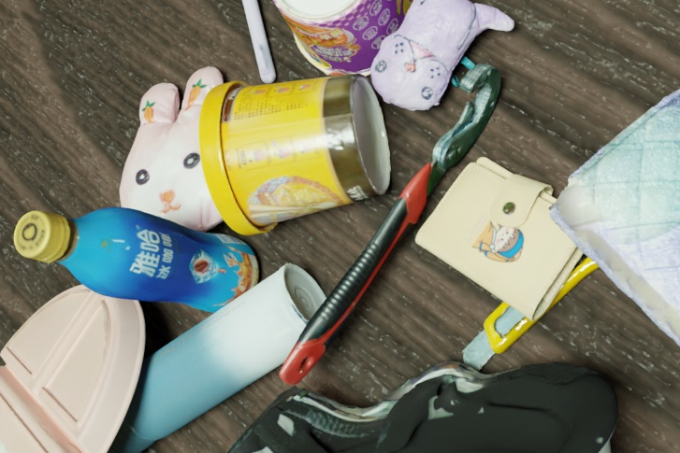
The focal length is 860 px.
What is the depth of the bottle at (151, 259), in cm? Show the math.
Edge pixels: (14, 237), (258, 274)
Real span ≈ 17.9 cm
Apparent span = sqrt((258 - 14)^2 + (274 - 237)^2) = 247 px
Depth = focal length * real span / apparent span = 860 * 17.9 / 247 = 62.3 cm
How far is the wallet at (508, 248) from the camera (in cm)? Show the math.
Edge pixels: (446, 191), (569, 274)
Real span ≈ 10.6 cm
Apparent span = sqrt((569 - 446)^2 + (274 - 191)^2) = 148 px
Depth = focal length * real span / apparent span = 860 * 10.6 / 148 = 61.6 cm
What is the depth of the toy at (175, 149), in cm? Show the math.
Edge pixels: (205, 67), (202, 231)
Real span ≈ 14.1 cm
Apparent span = sqrt((205 - 202)^2 + (231 - 67)^2) = 164 px
Depth = focal length * real span / apparent span = 860 * 14.1 / 164 = 73.9 cm
